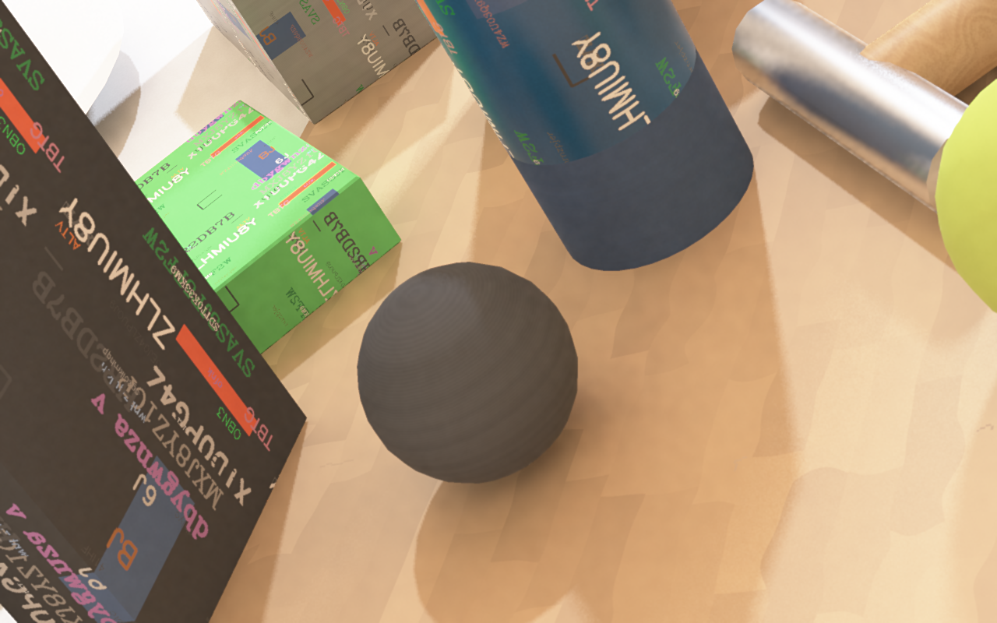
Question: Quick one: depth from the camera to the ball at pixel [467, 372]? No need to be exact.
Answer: 22 in

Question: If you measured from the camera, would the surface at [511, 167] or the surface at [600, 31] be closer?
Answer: the surface at [600, 31]

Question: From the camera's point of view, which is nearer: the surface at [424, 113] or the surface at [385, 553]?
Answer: the surface at [385, 553]

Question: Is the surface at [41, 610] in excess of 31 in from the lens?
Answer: no

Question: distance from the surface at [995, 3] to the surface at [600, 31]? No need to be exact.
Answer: 4 in

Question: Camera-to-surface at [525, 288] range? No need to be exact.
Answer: 22 in

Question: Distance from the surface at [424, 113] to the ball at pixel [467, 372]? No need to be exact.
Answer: 9 in

